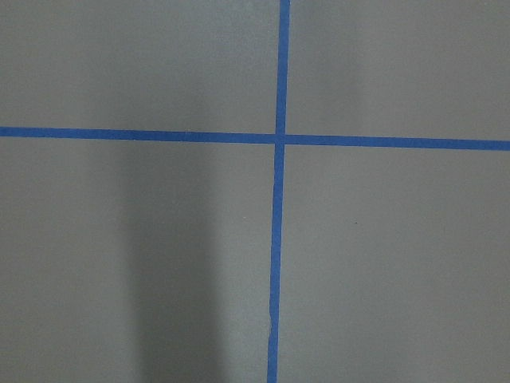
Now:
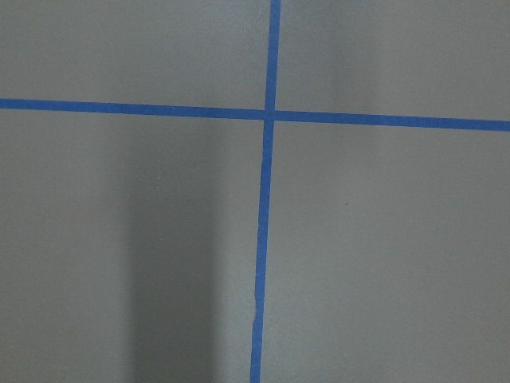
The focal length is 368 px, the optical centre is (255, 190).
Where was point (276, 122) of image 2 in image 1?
[286, 146]
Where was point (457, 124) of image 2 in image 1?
[459, 143]
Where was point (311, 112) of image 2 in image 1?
[320, 136]
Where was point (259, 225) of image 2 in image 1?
[272, 245]
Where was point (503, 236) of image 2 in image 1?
[503, 249]
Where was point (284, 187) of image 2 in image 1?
[296, 207]
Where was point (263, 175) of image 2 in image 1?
[275, 197]
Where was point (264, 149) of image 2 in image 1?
[275, 172]
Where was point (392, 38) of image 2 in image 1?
[396, 62]
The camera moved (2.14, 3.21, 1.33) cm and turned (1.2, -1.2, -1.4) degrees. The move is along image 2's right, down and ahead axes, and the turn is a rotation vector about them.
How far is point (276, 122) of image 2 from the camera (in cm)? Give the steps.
Same point in image 1: (286, 146)
Lens distortion: small
With the camera's turn undone = (286, 146) rotated by (-1.2, 1.2, 1.4) degrees = (295, 155)
Parallax in y = 155 − 122 = 33 px
Pixels from centre = 155 − 190 = -35 px
Depth = (focal length × move down − pixels from centre × move ahead) / parallax = (368 × 3.21 − (-35) × 1.33) / 33 = (1181.28 − (-46.55)) / 33 = 1227.83 / 33 = 37.2 cm
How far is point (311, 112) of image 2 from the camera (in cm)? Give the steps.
Same point in image 1: (320, 136)
Lens distortion: small
With the camera's turn undone = (320, 136) rotated by (-1.2, 1.2, 1.4) degrees = (329, 145)
Parallax in y = 145 − 112 = 33 px
Pixels from centre = 145 − 190 = -45 px
Depth = (focal length × move down − pixels from centre × move ahead) / parallax = (368 × 3.21 − (-45) × 1.33) / 33 = (1181.28 − (-59.85)) / 33 = 1241.13 / 33 = 37.6 cm
